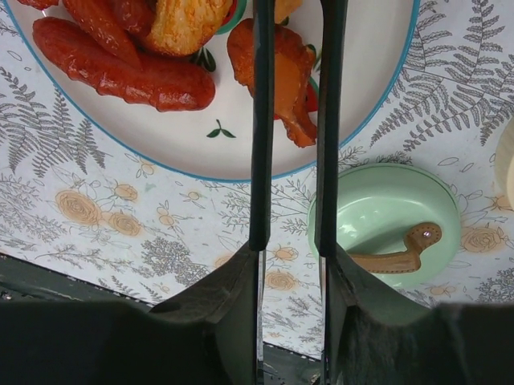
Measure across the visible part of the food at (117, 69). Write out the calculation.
Actual size ≈ 9.2 cm
Opposite edges: (34, 40), (210, 101)
Apparent size = √((210 − 34)² + (101 − 40)²) = 186 px
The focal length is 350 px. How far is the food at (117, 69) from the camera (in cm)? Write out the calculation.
Depth = focal length × actual size / apparent size = 350 × 9.2 / 186 = 17.3 cm
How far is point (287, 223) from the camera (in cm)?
27.5
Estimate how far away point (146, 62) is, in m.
0.177
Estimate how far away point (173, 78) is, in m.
0.179
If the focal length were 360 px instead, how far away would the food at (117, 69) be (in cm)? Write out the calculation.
Depth = focal length × actual size / apparent size = 360 × 9.2 / 186 = 17.8 cm
